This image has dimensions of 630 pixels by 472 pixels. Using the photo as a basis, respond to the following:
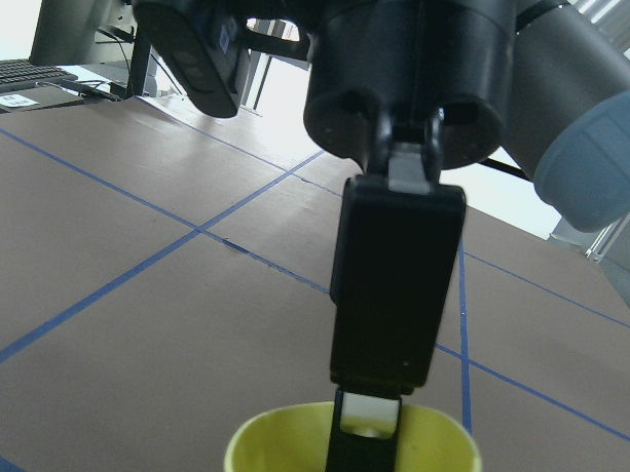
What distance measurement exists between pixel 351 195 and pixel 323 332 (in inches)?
18.18

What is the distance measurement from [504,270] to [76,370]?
85.3 cm

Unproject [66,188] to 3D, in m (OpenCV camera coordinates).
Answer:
(-0.336, -0.065, 0.642)

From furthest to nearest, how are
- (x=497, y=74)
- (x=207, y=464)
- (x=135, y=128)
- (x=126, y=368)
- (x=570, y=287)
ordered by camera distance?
(x=570, y=287), (x=135, y=128), (x=126, y=368), (x=207, y=464), (x=497, y=74)

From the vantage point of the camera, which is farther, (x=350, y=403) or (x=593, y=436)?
(x=593, y=436)

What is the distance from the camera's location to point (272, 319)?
0.56 meters

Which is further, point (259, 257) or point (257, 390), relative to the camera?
point (259, 257)

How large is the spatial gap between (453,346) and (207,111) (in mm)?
543

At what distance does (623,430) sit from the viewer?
0.63m

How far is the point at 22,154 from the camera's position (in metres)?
0.68

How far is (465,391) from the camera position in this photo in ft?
1.89

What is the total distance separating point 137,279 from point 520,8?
1.467 feet

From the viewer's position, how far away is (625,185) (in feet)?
0.74

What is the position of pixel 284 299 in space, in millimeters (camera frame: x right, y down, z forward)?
(-39, 80, 604)

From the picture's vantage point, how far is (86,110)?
0.92 metres

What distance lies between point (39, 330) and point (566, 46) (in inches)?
17.71

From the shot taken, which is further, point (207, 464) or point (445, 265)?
point (207, 464)

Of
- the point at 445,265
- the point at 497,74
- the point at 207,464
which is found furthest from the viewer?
the point at 207,464

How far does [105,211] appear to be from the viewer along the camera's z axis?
628 mm

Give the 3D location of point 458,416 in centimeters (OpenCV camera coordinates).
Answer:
(15.9, 20.0, 53.0)

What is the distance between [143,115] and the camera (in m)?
1.01

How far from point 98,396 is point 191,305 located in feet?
0.52

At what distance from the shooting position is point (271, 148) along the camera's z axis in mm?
1149
